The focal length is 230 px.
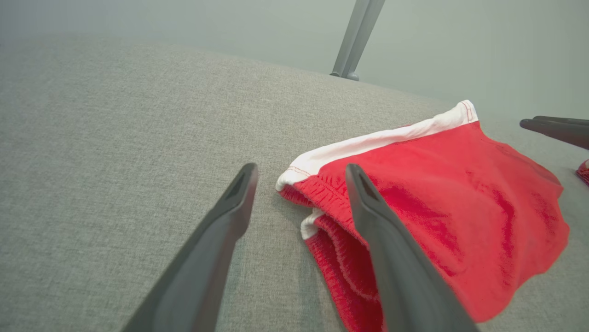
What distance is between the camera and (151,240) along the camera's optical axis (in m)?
0.135

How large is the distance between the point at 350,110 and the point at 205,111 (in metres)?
0.163

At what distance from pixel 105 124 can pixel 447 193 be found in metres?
0.289

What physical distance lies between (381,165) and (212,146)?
0.150 m

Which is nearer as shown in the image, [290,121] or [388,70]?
[290,121]

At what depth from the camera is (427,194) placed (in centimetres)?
17.9

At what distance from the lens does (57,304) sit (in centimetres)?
10.6

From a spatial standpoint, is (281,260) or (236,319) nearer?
(236,319)

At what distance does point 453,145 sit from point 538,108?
0.929 m

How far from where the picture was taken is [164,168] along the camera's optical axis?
0.167 meters

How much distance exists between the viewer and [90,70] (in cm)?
22.0

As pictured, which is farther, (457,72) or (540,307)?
(457,72)

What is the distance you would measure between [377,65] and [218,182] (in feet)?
2.078

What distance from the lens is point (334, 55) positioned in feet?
2.036

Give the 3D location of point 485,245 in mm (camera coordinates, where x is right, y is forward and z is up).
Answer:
(151, 173, -67)

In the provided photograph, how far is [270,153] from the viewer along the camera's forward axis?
19.8cm

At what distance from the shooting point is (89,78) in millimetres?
212

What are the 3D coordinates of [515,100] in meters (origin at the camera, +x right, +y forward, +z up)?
(0.774, 0.759, 0.211)

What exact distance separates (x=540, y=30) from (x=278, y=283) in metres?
0.891

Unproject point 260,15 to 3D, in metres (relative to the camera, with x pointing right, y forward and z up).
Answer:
(-0.084, 0.526, 0.344)

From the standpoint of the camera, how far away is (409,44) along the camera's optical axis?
594mm

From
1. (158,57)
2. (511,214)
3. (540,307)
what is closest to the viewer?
(540,307)

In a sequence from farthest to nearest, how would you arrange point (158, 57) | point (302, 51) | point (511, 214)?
point (302, 51) → point (158, 57) → point (511, 214)
